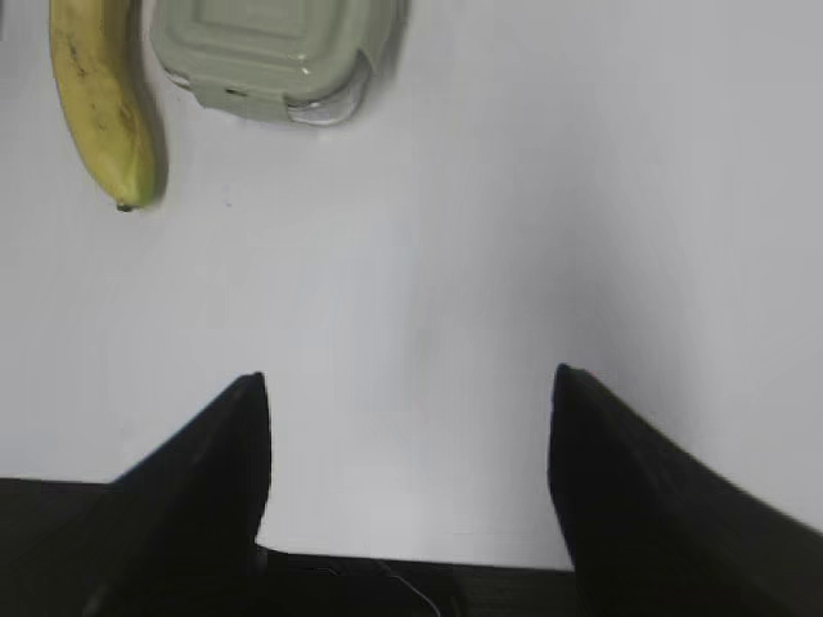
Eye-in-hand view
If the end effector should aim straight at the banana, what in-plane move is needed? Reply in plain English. Shift it 14.7cm to the left and 2.4cm up.
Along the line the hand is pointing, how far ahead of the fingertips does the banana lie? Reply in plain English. The banana: 22.9cm.
